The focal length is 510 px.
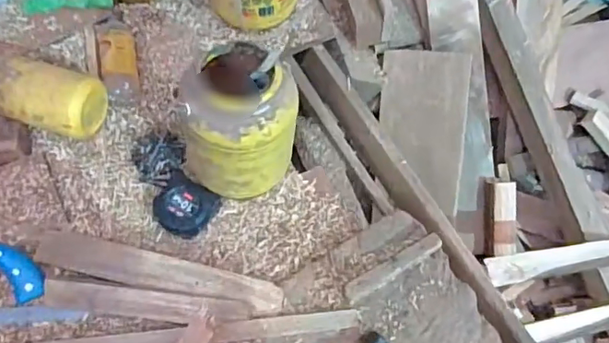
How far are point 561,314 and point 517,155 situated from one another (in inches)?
13.78

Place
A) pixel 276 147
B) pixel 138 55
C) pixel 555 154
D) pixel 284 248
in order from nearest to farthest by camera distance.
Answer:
pixel 276 147 → pixel 284 248 → pixel 138 55 → pixel 555 154

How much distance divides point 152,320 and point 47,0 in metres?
0.56

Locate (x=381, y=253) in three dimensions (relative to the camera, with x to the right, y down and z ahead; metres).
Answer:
(0.107, 0.113, 0.730)

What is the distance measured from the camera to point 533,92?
1038mm

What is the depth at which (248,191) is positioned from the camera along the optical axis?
0.76 metres

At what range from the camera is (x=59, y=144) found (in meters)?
0.77

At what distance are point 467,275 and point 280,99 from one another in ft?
1.28

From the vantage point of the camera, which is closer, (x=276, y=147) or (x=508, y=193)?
(x=276, y=147)

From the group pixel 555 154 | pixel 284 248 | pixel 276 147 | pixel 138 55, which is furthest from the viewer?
pixel 555 154

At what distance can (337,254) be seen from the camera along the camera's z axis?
2.402ft

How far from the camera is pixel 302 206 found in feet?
2.58

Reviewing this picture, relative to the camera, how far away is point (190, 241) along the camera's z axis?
0.74 meters

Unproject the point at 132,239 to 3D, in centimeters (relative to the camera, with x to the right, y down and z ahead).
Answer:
(-24.8, 9.6, 73.9)

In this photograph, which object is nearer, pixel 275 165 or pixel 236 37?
pixel 275 165

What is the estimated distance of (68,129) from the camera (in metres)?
0.72

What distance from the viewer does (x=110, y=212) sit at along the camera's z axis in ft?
2.42

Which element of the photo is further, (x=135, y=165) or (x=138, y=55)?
(x=138, y=55)

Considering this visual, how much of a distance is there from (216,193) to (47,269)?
0.807ft

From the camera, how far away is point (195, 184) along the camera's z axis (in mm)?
759

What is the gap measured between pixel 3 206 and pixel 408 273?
0.56 metres

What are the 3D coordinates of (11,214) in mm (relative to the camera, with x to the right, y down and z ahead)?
(-402, 58, 700)

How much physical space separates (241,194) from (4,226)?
32.5 cm
